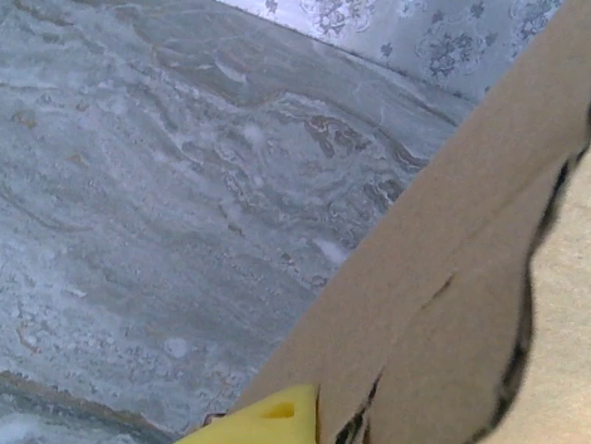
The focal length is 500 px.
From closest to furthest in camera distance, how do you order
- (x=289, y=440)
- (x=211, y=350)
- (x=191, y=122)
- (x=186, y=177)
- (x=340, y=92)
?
(x=289, y=440) → (x=211, y=350) → (x=186, y=177) → (x=191, y=122) → (x=340, y=92)

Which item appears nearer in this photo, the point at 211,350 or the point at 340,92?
the point at 211,350

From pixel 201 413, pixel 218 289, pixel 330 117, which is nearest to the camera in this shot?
pixel 201 413

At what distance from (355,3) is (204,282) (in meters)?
0.313

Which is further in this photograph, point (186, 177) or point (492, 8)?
point (492, 8)

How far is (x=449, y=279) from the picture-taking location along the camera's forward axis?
0.196 ft

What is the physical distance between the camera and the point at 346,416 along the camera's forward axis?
0.069 metres

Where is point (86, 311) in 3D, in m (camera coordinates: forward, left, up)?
(0.230, 0.097, -0.041)

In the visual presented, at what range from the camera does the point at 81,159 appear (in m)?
0.286

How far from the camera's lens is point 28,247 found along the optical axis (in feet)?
0.790

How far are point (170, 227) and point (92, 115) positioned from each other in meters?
0.096

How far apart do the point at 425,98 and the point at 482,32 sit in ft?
0.255

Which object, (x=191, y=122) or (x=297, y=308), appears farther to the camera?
(x=191, y=122)

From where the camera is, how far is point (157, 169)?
30.1 centimetres

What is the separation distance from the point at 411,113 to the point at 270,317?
10.34 inches

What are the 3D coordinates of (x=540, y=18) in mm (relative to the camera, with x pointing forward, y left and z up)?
(439, -221, 184)

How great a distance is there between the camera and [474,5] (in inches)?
17.23

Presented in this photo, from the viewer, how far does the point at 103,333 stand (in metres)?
0.226

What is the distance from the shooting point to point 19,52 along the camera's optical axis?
32.7 centimetres

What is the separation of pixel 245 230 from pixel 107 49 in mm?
179

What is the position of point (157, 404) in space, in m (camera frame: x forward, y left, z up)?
(0.213, 0.060, -0.079)

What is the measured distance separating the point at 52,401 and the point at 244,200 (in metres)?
0.153

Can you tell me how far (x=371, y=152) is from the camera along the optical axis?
1.261 feet
